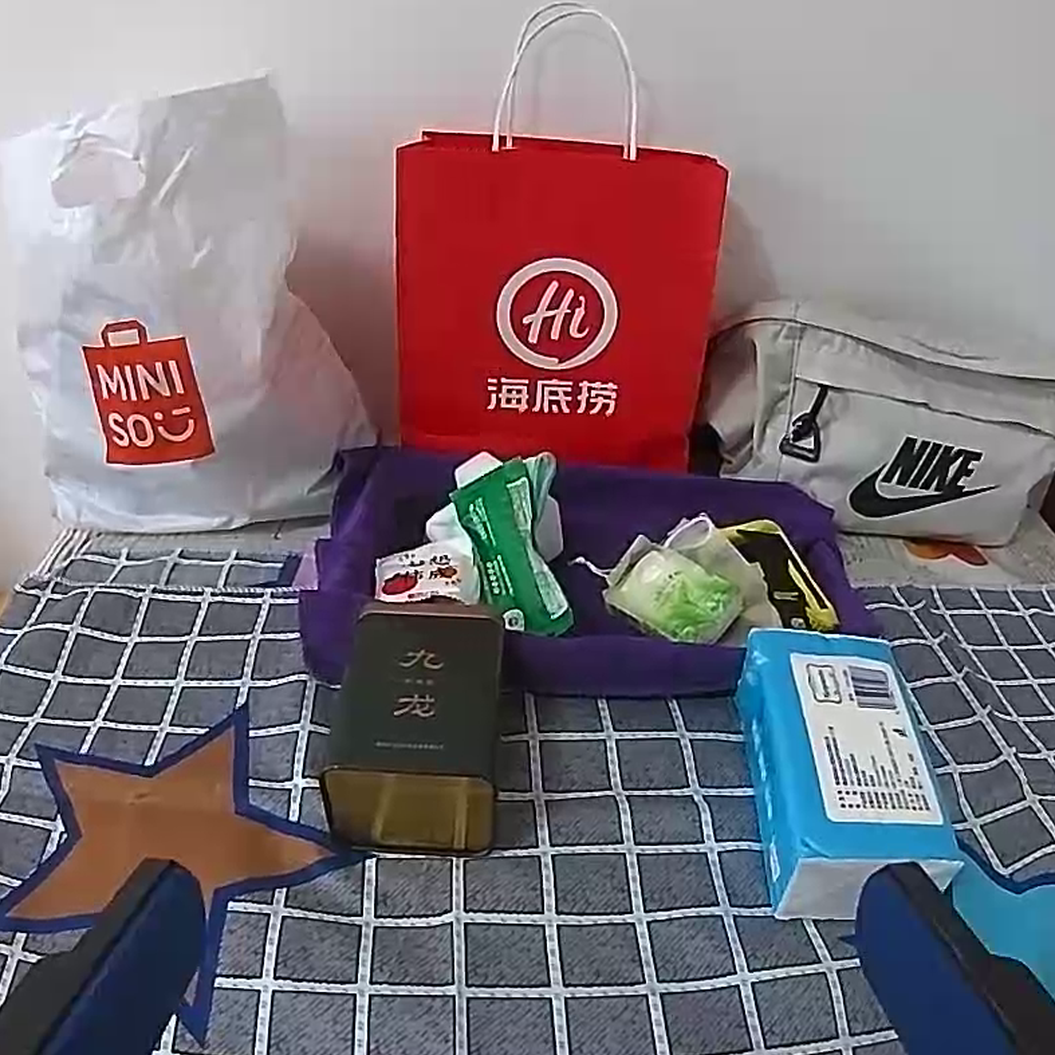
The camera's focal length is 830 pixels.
### To have a horizontal scan of the image reach the green packet @ column 510, row 544 before the grey Nike pouch, should it begin at the right or left edge?
left

### Split the photo with one vertical cut so the green packet @ column 510, row 544 and the grey Nike pouch land in different parts: is the green packet @ column 510, row 544 in the right or left part?
left

### Suppose a half-photo thumbnail must exclude the part of the purple tray @ column 345, row 565. Which half, right or left, should it show?
right

